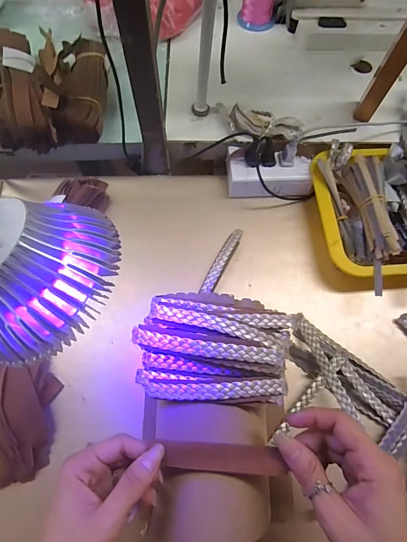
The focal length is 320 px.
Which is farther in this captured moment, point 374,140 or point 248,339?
point 374,140

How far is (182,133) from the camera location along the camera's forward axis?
483mm

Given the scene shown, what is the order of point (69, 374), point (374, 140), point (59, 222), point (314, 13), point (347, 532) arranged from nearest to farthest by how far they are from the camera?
1. point (59, 222)
2. point (347, 532)
3. point (69, 374)
4. point (374, 140)
5. point (314, 13)

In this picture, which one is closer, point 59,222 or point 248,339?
point 59,222

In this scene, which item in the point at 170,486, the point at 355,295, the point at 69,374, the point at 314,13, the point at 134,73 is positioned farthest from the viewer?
the point at 314,13

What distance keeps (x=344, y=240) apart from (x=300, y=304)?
11.0 cm

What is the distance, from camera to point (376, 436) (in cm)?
36.1

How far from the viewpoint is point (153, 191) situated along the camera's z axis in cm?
48.6

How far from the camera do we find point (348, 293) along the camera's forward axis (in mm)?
429

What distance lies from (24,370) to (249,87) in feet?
1.721

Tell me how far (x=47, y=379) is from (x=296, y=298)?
32.3 centimetres

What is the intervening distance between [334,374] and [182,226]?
0.273 m

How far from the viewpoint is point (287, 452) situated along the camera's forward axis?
241 mm

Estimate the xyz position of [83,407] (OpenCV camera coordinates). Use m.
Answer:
(-0.139, 0.159, 0.374)

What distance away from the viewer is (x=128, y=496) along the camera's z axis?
0.736ft

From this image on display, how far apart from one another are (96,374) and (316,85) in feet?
1.832

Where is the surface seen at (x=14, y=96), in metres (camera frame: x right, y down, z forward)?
(-0.249, -0.230, 0.424)

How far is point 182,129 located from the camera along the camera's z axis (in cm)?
48.7

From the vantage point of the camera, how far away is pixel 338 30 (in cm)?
55.1

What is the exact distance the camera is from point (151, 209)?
47.3 centimetres

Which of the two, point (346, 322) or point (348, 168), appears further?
point (348, 168)

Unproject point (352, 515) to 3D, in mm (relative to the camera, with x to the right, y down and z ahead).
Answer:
(98, 162, 213)

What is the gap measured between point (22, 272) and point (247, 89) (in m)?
0.511
